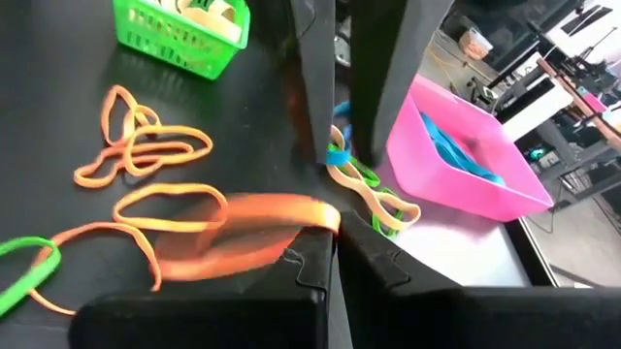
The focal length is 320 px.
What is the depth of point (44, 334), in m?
0.15
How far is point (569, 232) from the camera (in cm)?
294.3
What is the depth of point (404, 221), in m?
0.34
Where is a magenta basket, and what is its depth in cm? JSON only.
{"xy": [430, 179], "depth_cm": 36.0}
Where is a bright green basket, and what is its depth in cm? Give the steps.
Position in the image: (156, 32)
Edge pixels: (117, 39), (246, 39)
Apparent size = 246 − 117 = 129 px
Physical size ≈ 11.2 cm
Depth = focal length × physical size ÷ apparent size = 320 × 11.2 ÷ 129 = 27.8 cm
